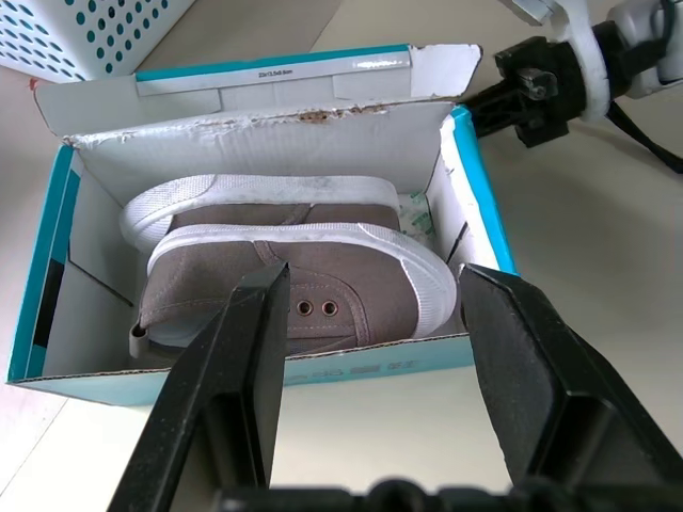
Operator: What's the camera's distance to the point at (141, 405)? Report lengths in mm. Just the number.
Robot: 217
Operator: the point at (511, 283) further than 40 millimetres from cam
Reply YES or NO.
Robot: YES
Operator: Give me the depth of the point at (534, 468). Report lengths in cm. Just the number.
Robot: 6.7
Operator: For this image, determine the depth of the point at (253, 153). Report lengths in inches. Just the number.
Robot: 8.5
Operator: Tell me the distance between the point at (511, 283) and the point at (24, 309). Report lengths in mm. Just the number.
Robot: 176
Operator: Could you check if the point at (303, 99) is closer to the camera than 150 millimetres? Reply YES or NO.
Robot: NO
